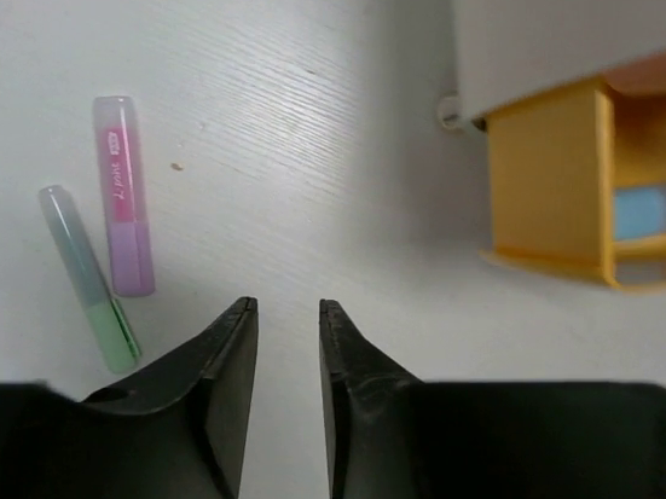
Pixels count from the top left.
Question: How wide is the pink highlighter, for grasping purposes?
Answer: 2.2 cm

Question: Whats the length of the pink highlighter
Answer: 11.7 cm

